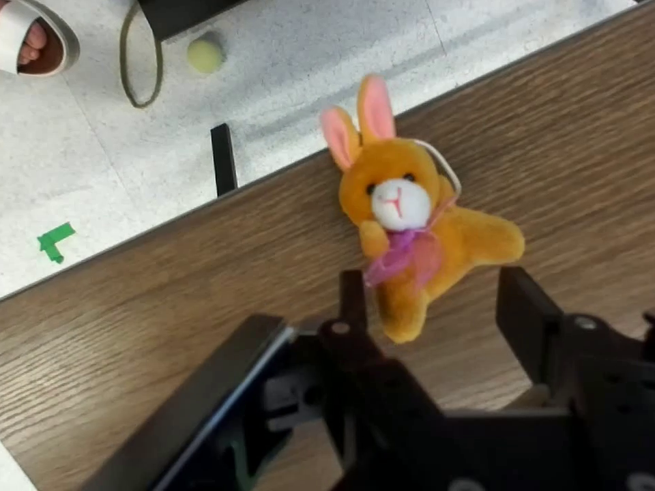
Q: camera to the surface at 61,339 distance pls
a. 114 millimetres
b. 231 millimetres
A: b
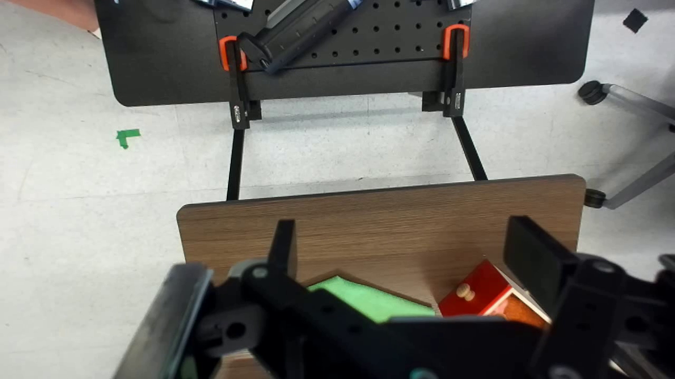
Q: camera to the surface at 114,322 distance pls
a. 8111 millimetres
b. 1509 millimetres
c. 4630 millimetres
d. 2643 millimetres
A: b
